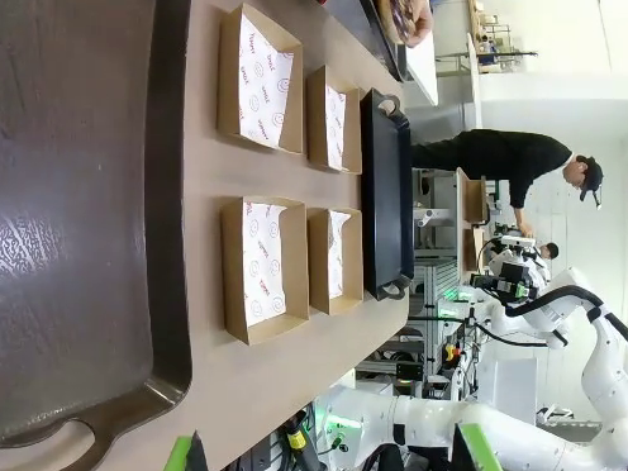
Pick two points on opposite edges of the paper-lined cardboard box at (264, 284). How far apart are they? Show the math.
Physical size: about 15.5 cm
Opposite edges: (263, 196), (266, 339)
Size in the image = sqrt((266 - 263)^2 + (339 - 196)^2) = 143 px
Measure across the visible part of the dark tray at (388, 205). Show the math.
Physical size: about 41.1 cm
Opposite edges: (384, 95), (389, 296)
Size in the image = sqrt((389 - 384)^2 + (296 - 95)^2) = 201 px
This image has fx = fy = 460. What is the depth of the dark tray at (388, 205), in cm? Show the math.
Depth = focal length * physical size / size in the image = 460 * 41.1 / 201 = 94.1 cm
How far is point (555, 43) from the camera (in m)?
3.152
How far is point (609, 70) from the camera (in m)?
2.988
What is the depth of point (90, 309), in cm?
28.4
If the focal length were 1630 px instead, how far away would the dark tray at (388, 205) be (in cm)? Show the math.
Depth = focal length * physical size / size in the image = 1630 * 41.1 / 201 = 333.3 cm
